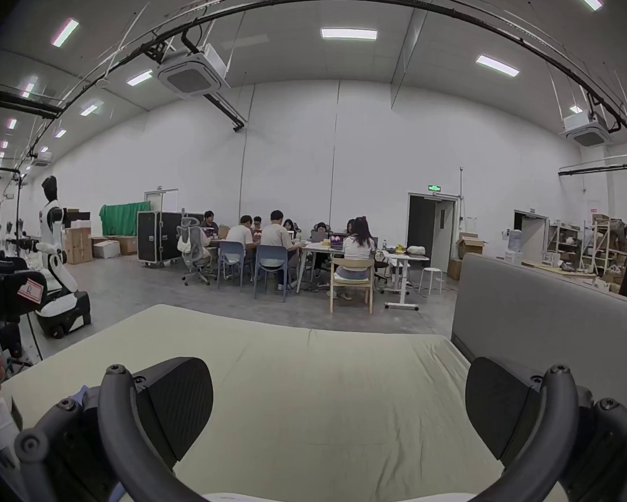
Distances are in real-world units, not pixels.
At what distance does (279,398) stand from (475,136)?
24.895 feet

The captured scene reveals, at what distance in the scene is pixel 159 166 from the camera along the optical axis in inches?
250.17

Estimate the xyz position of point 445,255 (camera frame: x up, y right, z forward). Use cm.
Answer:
(-11.5, 380.6, 586.3)

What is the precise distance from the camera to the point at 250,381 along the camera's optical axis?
2.524 feet

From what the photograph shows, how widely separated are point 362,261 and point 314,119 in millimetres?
4780

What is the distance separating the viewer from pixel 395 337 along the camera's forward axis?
116.0 cm

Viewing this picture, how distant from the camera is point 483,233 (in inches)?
209.95

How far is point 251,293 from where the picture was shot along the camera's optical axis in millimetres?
3428

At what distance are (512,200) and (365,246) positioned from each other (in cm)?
611.3

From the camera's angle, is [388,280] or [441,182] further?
[441,182]

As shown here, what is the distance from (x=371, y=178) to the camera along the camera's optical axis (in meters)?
5.618

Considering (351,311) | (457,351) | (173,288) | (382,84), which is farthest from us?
(382,84)

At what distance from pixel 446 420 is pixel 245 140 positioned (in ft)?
22.937

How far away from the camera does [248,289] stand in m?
3.661

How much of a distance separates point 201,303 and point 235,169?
4478mm

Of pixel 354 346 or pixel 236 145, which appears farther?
pixel 236 145

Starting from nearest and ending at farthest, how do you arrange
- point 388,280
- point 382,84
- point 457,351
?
point 457,351, point 388,280, point 382,84

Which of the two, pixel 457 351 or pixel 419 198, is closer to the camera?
pixel 457 351

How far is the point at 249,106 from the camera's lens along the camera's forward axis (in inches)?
228.17

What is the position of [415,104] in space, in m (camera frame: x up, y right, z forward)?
(4.232, 2.782, 5.172)

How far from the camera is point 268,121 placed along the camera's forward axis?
578.3 centimetres

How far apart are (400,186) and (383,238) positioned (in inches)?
57.67

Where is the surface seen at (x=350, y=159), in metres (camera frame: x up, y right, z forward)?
(2.409, 0.924, 5.632)
